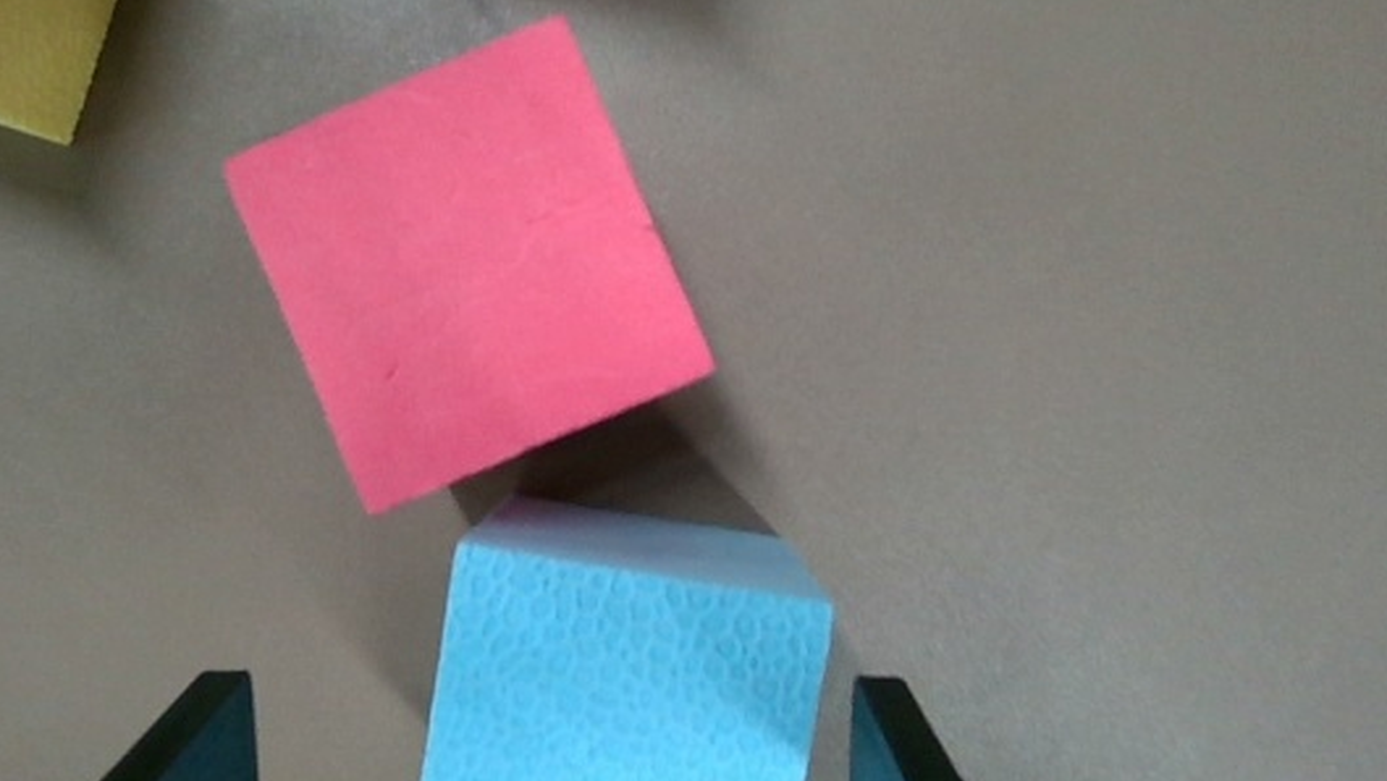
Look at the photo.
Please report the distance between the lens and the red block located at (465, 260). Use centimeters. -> 15.7 cm
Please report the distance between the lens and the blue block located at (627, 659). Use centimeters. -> 15.5 cm
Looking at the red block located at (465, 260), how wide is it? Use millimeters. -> 58 mm
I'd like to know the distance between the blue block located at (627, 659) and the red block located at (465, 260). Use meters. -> 0.066 m
